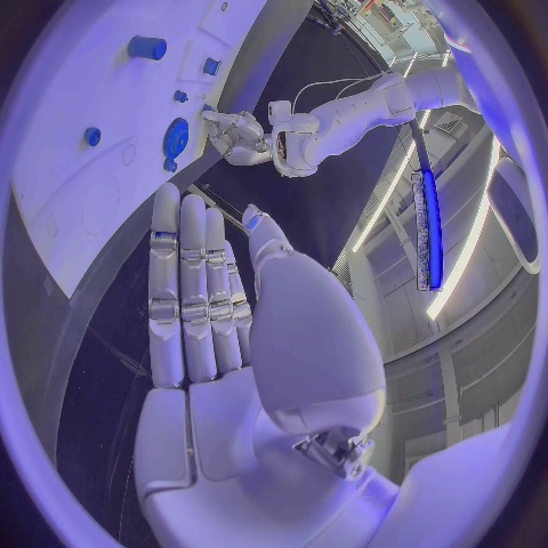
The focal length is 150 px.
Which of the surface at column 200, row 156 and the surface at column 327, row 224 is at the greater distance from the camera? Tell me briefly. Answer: The surface at column 327, row 224 sits farther back.
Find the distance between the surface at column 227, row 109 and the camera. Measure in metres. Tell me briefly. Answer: Roughly 0.33 m.
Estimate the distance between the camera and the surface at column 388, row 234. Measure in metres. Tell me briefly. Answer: About 2.53 m from the camera.
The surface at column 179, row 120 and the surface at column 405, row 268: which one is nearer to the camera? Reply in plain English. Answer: The surface at column 179, row 120, by the look of it.
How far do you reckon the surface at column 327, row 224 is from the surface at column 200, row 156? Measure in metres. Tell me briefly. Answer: It comes to 1.14 m.
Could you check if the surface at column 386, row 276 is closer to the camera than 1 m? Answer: no
